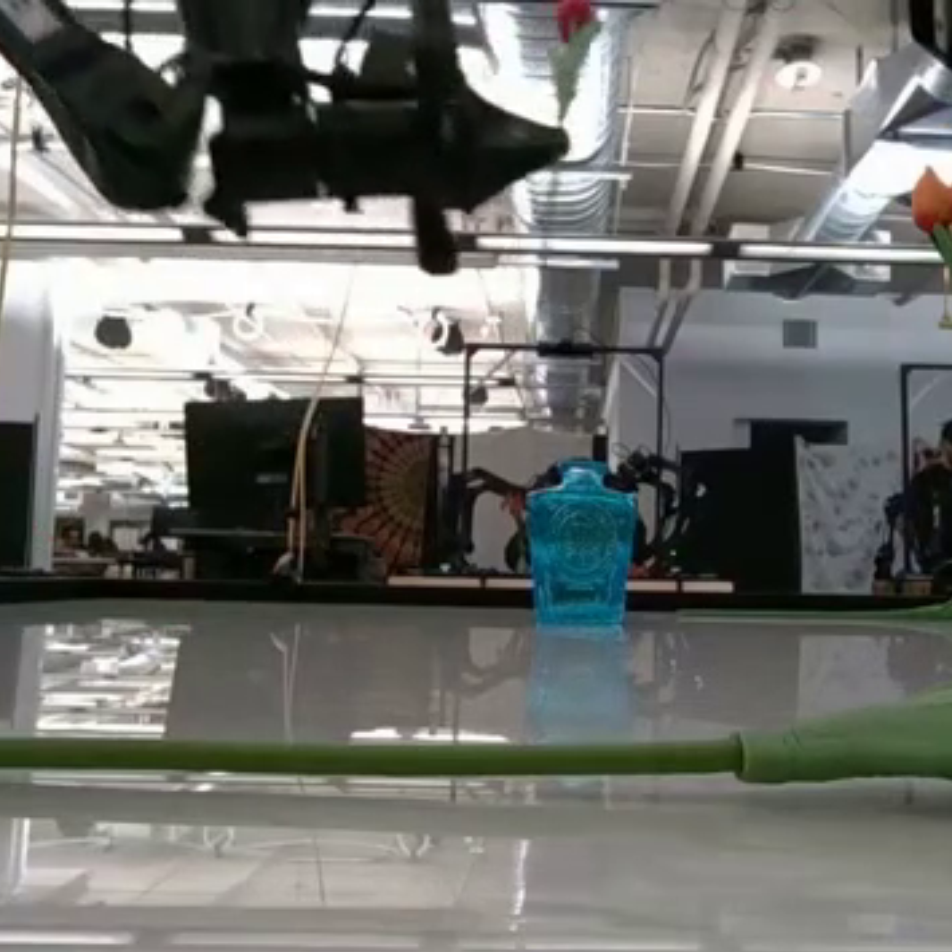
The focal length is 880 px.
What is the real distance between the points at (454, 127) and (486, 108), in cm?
3.7
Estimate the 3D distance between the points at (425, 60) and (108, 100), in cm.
16.4
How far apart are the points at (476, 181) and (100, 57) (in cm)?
20.9
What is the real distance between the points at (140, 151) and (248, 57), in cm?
8.4
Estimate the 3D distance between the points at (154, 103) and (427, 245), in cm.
17.7
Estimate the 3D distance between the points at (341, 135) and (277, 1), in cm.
8.8
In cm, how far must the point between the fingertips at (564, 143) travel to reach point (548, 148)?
1.8
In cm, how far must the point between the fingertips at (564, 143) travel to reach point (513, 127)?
3.7
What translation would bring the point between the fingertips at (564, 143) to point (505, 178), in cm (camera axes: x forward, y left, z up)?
-1.3, 3.7, -2.7
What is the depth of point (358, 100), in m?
0.521
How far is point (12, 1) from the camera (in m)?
0.451
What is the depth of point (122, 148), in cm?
46.0
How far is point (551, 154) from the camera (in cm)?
56.1
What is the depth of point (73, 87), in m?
0.451
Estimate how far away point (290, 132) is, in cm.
49.9
